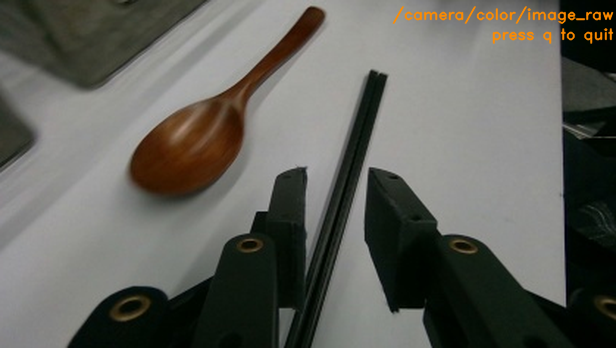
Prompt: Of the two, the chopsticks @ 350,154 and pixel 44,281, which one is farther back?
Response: The chopsticks @ 350,154.

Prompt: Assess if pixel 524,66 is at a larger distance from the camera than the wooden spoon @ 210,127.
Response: Yes.

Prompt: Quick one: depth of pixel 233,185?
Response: Roughly 16.1 centimeters.

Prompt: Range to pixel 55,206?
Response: Roughly 14.3 centimeters.

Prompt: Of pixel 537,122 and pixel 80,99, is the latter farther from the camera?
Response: No.

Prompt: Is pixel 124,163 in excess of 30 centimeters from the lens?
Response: No.

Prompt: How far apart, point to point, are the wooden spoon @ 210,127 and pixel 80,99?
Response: Roughly 8.2 centimeters.

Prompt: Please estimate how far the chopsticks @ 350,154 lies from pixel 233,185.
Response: Roughly 6.6 centimeters.

